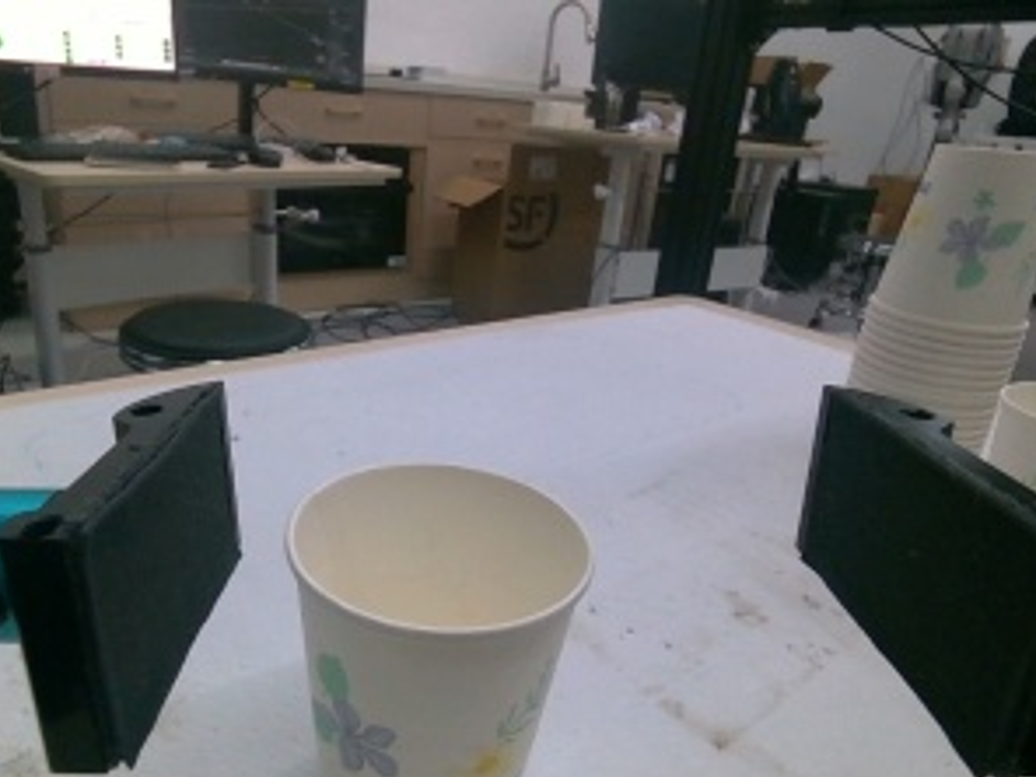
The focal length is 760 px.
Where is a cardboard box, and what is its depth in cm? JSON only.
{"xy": [526, 218], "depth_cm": 267.3}
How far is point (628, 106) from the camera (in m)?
2.561
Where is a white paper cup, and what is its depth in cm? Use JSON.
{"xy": [439, 554], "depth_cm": 20.6}
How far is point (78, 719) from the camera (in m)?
0.068
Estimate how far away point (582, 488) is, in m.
0.382
